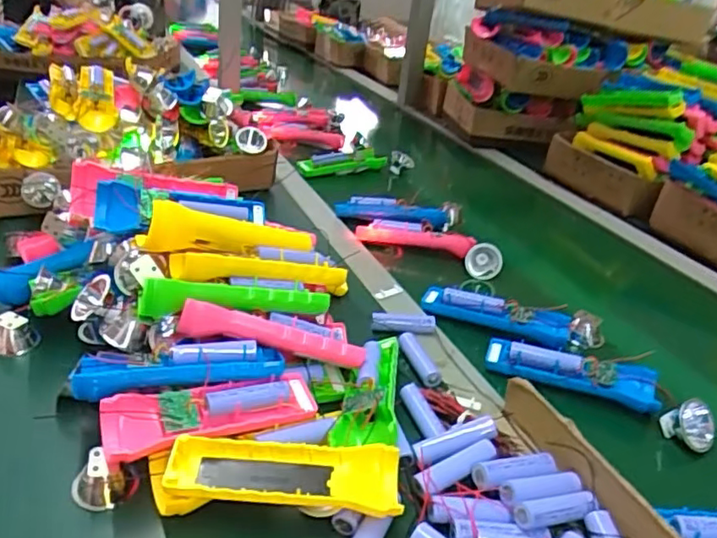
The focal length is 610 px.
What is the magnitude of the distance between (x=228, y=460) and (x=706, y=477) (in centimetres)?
40.0

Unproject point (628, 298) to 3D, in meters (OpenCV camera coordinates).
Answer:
(0.455, 0.049, 1.038)

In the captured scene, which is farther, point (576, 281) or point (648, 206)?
point (576, 281)

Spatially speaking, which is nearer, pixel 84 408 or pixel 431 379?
pixel 84 408

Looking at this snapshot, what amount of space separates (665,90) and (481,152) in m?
0.361

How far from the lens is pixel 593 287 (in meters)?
1.097

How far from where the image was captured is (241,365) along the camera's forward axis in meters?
0.474

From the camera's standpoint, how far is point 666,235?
88.6cm

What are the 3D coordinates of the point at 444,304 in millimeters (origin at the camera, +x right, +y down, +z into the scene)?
(93, 38, 665)

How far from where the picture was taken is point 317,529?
16.60 inches

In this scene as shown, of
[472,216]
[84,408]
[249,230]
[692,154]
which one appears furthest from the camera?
[472,216]

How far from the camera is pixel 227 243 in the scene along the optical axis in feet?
1.764

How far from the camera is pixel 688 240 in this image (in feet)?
2.769

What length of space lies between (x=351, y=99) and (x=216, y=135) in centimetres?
89.0

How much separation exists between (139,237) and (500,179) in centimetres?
80.2

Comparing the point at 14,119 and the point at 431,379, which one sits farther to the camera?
the point at 14,119

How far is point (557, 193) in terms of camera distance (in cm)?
105.7

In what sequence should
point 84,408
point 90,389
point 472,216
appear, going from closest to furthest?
point 90,389 → point 84,408 → point 472,216

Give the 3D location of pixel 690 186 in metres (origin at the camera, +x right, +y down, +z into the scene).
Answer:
(0.469, -0.117, 0.875)

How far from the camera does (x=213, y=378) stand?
18.60 inches

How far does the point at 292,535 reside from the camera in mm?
419

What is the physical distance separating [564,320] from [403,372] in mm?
192

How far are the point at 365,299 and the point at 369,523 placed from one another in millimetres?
328
